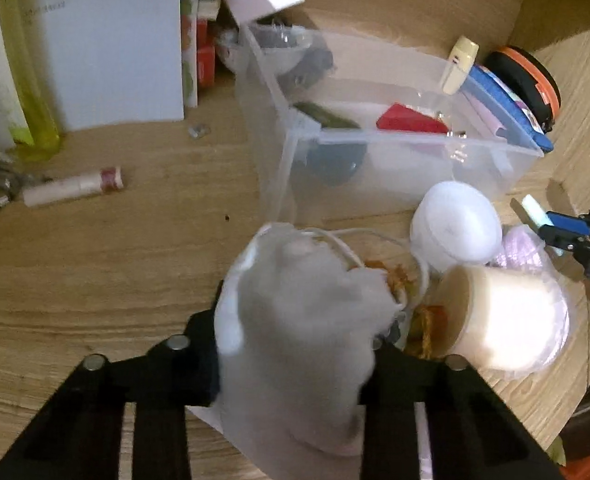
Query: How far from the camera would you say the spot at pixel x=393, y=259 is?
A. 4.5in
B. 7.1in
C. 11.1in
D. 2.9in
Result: B. 7.1in
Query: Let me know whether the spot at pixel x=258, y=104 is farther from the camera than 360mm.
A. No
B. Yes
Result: A. No
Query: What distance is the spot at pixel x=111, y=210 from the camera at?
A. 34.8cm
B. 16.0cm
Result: B. 16.0cm
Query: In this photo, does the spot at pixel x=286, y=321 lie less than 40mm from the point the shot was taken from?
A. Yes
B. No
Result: B. No
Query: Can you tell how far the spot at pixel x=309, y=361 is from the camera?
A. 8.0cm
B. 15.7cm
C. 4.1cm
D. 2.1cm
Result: A. 8.0cm
